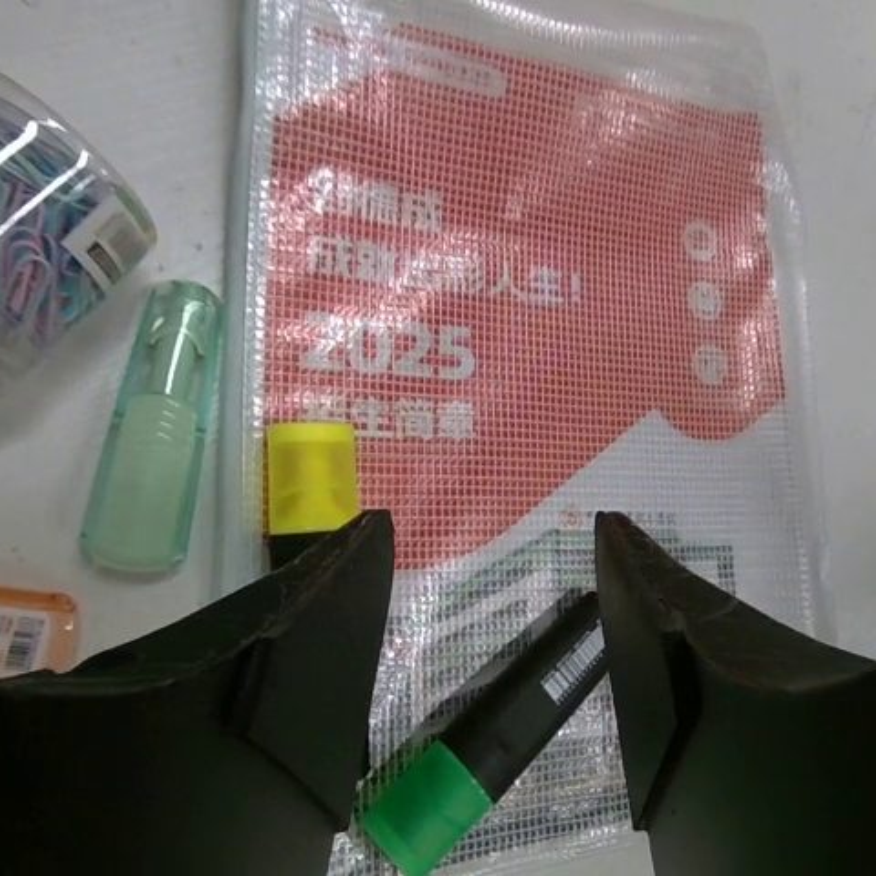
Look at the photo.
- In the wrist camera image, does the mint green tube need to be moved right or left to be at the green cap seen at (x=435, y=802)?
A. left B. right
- B.
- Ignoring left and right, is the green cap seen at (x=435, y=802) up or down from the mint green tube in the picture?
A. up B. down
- B.
